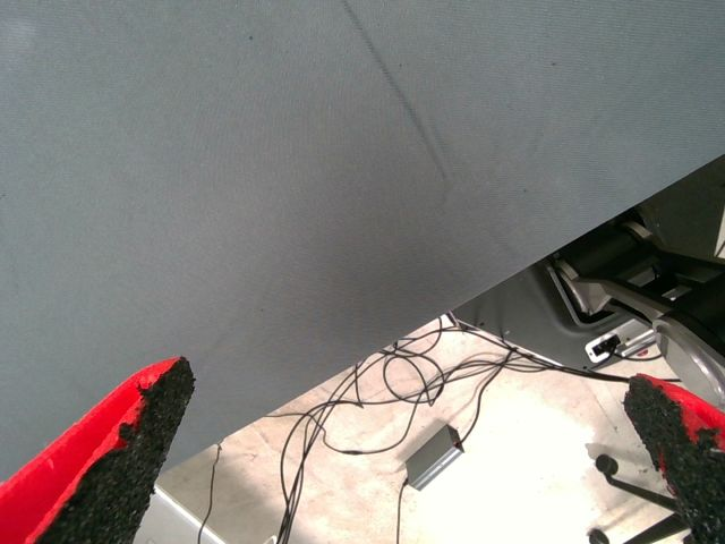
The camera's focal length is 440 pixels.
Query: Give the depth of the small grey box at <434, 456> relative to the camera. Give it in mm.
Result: 1411 mm
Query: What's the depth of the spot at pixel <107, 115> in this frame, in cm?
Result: 20.7 cm
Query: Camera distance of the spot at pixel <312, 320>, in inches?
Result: 10.1 in
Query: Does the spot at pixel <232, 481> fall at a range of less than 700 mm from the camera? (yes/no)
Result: no
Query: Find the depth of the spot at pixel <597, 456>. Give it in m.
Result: 1.550 m
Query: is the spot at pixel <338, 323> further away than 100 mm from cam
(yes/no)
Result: yes
